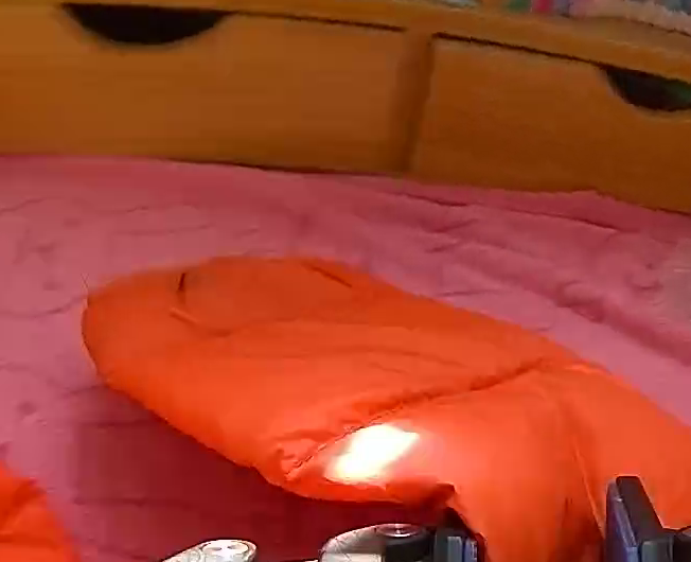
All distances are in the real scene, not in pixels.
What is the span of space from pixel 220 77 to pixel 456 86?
0.102 meters

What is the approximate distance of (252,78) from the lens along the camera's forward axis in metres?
0.331

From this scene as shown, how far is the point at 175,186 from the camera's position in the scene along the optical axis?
0.336 m

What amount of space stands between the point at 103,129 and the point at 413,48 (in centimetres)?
14.0

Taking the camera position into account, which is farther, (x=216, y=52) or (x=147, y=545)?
(x=216, y=52)

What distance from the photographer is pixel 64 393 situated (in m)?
0.243

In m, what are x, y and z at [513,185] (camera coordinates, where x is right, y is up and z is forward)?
(0.078, 0.045, 0.364)

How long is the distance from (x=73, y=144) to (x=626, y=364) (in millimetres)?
253

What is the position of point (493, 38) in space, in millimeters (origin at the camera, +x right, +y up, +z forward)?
(61, 106, 331)

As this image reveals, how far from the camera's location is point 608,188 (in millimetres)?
367

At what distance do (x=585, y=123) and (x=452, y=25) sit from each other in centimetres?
7.8

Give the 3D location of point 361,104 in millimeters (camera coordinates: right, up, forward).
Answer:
(5, 76, 342)

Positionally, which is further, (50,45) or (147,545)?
(50,45)

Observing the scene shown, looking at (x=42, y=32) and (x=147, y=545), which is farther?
(x=42, y=32)

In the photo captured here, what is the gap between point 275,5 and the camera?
31.6 cm

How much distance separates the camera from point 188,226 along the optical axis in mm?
323

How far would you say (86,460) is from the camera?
0.734 feet

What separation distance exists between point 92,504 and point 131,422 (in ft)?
0.106

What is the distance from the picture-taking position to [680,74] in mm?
343

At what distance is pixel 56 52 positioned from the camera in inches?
12.38

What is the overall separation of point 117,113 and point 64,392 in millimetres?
138
